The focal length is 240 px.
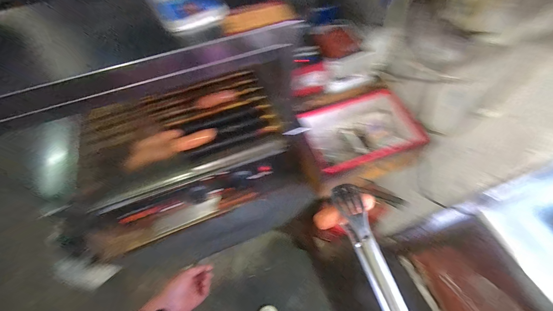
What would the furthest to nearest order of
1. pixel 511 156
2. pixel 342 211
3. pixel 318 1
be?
pixel 318 1 > pixel 511 156 > pixel 342 211

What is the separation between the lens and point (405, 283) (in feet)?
3.648

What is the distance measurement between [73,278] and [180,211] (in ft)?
2.147

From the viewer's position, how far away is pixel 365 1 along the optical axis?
29.27 inches

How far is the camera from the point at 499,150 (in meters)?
0.568

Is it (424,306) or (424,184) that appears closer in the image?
(424,184)

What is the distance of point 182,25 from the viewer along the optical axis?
1.015 ft

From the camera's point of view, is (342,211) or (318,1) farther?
(318,1)

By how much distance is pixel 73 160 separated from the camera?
519mm

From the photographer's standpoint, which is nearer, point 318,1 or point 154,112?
point 154,112

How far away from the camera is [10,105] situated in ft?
0.922

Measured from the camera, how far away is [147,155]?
525 mm

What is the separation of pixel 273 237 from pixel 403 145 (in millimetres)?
874

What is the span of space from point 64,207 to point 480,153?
0.964 metres

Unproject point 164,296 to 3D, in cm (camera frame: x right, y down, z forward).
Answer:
(-22.2, 28.1, 47.2)

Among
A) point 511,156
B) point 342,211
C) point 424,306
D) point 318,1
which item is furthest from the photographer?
point 424,306

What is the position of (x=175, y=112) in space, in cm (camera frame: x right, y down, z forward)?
(-27.3, -11.7, 63.7)

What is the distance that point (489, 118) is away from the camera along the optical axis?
1.770ft

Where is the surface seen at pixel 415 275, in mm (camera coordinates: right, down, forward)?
(609, 528, 1038)

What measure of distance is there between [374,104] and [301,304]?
106.4 cm

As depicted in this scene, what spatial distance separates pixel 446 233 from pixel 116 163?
1241mm

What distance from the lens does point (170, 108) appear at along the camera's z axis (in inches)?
25.02

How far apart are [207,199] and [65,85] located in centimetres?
44.4
